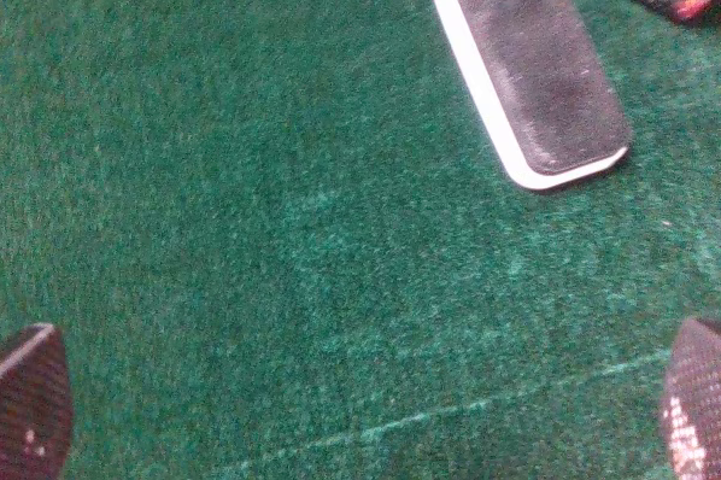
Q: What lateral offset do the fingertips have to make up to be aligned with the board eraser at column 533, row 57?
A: 9.3 cm to the right
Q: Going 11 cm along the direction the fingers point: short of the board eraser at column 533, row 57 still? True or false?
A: true
